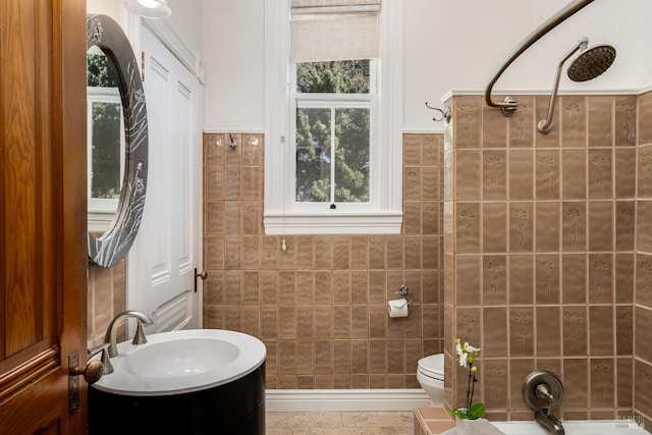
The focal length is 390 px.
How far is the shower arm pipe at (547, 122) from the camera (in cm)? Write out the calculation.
Endpoints: (582, 37), (540, 133)
True span ≈ 40.2 cm
Apparent span = √((582 - 540)² + (133 - 37)²) = 105 px
Depth = focal length × true span / apparent span = 390 × 40.2 / 105 = 149.3 cm
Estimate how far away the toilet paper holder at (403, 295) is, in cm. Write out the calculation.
Endpoints: (403, 284), (403, 305)
True span ≈ 13.3 cm
Apparent span = 305 - 284 = 21 px
Depth = focal length × true span / apparent span = 390 × 13.3 / 21 = 247.0 cm
